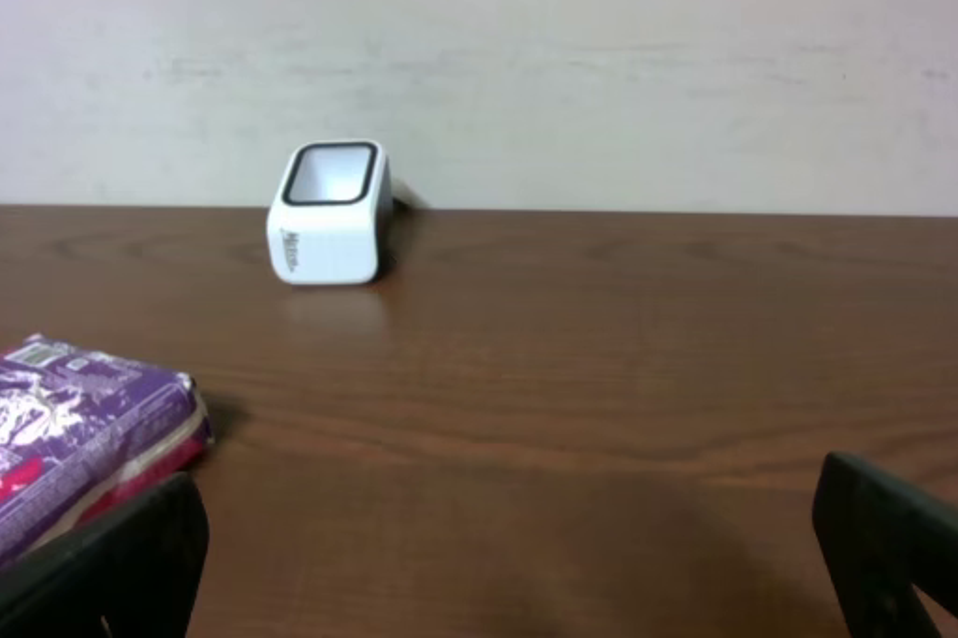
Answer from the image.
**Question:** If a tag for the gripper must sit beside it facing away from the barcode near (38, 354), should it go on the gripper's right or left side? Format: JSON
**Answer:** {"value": "right"}

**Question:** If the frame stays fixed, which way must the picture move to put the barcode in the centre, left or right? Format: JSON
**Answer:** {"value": "right"}

